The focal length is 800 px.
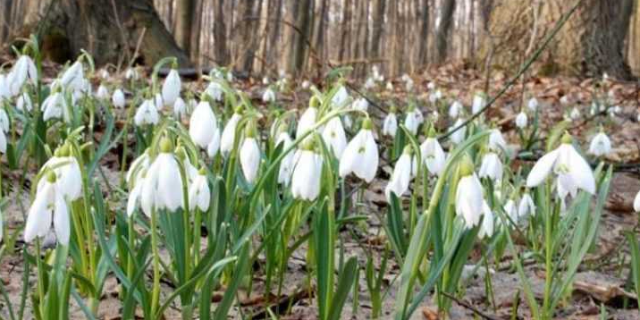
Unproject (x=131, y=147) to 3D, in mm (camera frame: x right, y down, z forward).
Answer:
(-893, -57, 3789)

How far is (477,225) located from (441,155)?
473 millimetres

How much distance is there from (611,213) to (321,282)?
8.42ft

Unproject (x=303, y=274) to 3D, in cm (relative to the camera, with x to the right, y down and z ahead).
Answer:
(-5, 32, 223)

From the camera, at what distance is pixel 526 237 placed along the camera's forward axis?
271cm

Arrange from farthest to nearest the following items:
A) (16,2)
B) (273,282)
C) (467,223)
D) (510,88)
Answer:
(16,2), (510,88), (273,282), (467,223)

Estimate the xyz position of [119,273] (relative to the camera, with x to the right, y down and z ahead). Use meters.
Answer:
(-0.37, 0.21, 1.49)

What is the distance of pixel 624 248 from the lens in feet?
9.79

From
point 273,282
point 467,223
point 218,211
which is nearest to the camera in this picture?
point 467,223

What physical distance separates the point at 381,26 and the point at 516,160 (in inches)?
689

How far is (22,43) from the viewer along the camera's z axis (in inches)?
279

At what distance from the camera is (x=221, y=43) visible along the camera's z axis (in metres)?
10.1

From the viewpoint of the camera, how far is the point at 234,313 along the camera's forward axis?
1.86m

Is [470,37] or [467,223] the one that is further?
[470,37]

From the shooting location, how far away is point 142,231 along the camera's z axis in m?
2.45

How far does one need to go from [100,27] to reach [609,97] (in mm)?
4567

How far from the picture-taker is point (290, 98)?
6370 millimetres

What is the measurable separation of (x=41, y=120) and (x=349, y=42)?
2323 centimetres

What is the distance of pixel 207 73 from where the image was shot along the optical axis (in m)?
6.52

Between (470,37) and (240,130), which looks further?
(470,37)

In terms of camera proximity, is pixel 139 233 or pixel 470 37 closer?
pixel 139 233

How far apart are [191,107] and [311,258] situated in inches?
57.8

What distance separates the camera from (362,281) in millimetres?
2271
